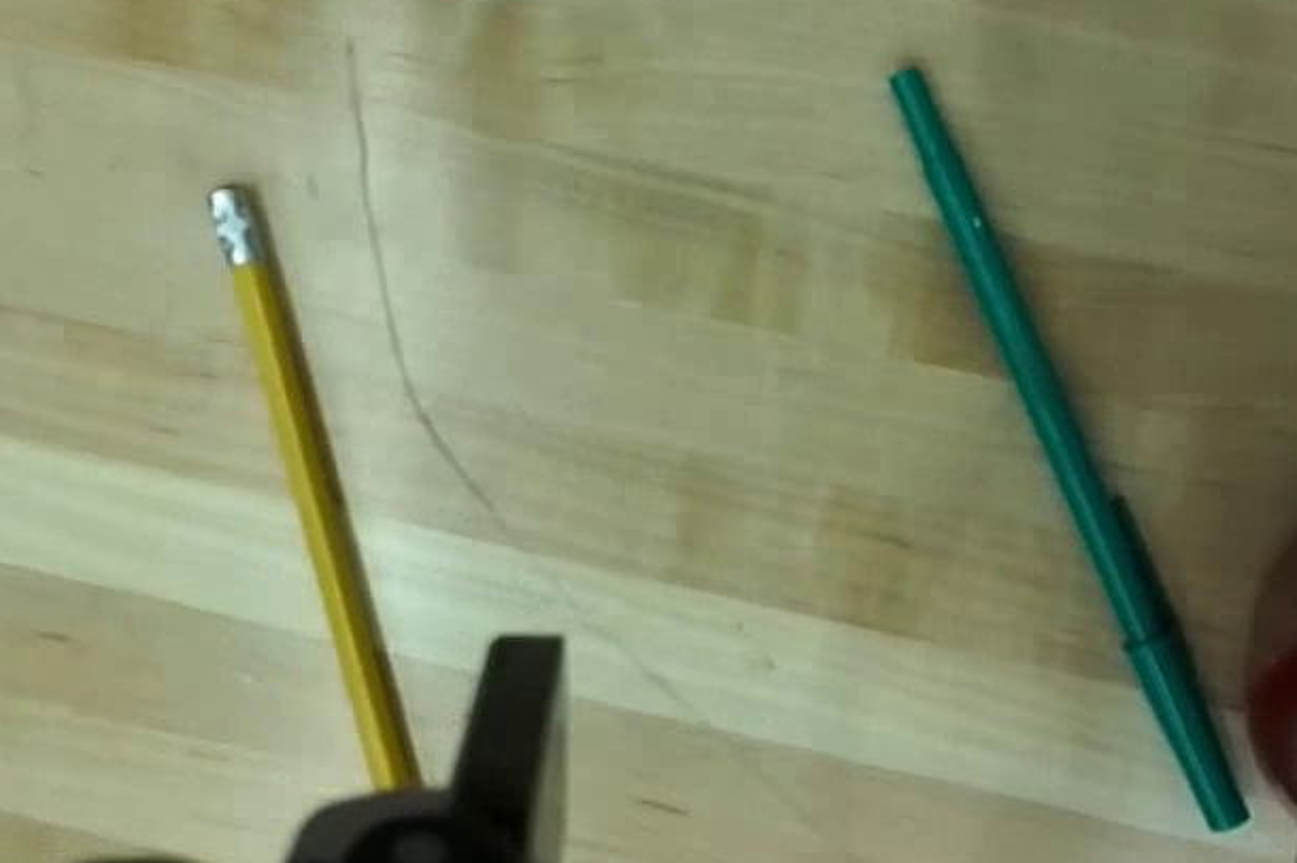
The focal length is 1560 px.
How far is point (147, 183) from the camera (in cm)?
30.8
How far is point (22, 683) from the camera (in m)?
0.327
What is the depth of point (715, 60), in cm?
29.3
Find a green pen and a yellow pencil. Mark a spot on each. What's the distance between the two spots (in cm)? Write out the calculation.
Green pen: at (1159, 660), depth ≈ 29.3 cm
Yellow pencil: at (232, 207), depth ≈ 30.2 cm
Offset across the image ≈ 19.7 cm
Depth offset = 30.2 - 29.3 = 0.9 cm
Total distance = √(offset across the image² + depth offset²) = √(19.7² + 0.9²) = 19.7 cm
